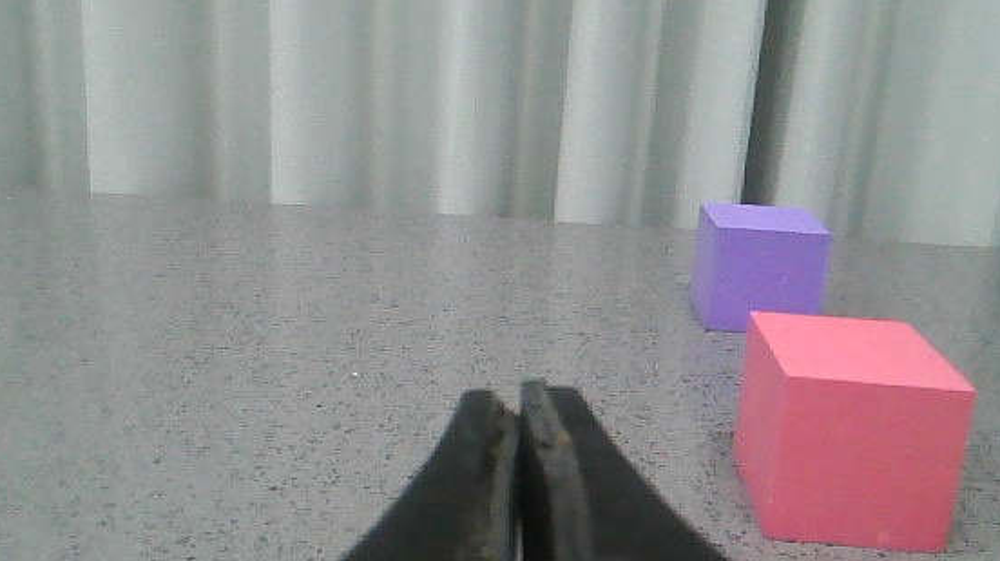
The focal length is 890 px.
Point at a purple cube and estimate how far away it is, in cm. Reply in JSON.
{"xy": [761, 257], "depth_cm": 47.7}
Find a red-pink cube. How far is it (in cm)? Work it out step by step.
Location: (854, 411)
Edges: (738, 420), (965, 441)
Apparent size = √((965 − 738)² + (441 − 420)²) = 228 px
Physical size ≈ 7.9 cm
Distance from the camera = focal length × physical size / apparent size = 890 × 7.9 / 228 = 30.8 cm
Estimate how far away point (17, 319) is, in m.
0.453
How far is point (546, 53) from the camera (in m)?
0.709
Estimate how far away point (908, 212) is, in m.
0.736
